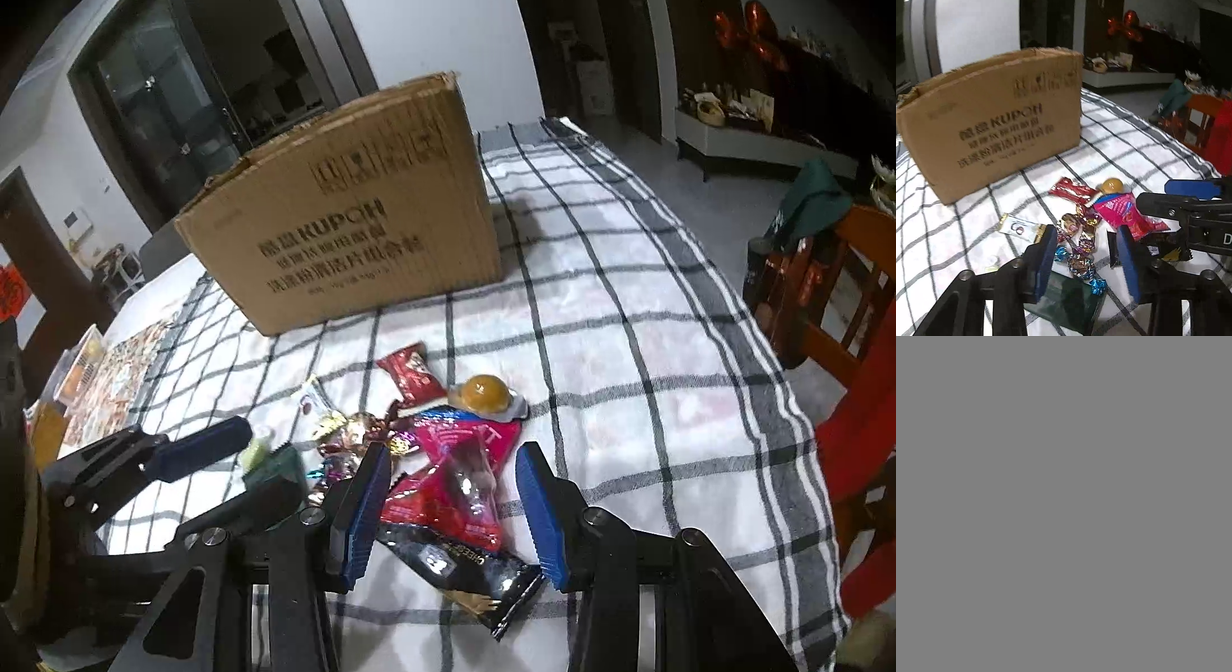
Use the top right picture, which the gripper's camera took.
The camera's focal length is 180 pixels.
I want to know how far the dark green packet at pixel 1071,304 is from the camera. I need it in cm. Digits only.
12.1

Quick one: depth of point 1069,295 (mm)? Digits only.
127

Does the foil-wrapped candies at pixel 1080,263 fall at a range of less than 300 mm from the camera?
yes

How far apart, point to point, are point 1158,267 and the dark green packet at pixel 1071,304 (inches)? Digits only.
3.8

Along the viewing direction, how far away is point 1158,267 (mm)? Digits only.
65

